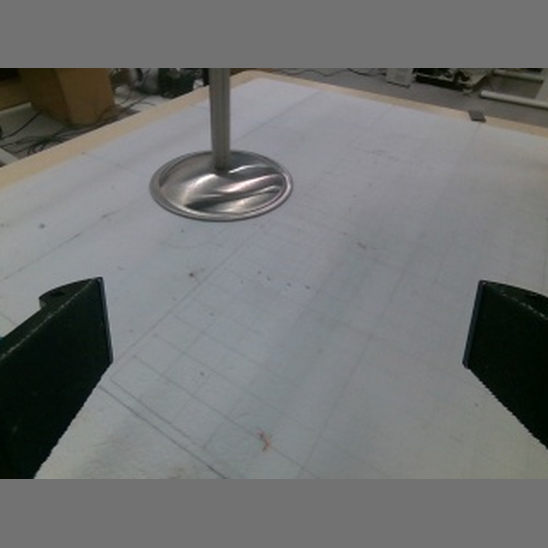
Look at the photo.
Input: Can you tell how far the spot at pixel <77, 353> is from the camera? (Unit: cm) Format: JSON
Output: {"estimate_cm": 7.8}
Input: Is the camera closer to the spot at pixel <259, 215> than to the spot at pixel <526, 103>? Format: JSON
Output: {"estimate": true}
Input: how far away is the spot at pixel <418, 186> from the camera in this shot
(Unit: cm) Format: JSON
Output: {"estimate_cm": 40.8}
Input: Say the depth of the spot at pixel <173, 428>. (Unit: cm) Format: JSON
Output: {"estimate_cm": 19.6}
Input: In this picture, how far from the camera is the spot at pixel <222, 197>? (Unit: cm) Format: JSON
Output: {"estimate_cm": 36.3}
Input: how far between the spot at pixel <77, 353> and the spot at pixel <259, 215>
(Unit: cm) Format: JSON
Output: {"estimate_cm": 28.4}
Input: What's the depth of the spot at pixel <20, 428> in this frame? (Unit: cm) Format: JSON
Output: {"estimate_cm": 5.8}
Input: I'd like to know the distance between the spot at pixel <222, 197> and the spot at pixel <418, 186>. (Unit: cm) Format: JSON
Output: {"estimate_cm": 21.2}
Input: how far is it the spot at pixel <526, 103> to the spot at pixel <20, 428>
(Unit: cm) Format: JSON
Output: {"estimate_cm": 328.8}
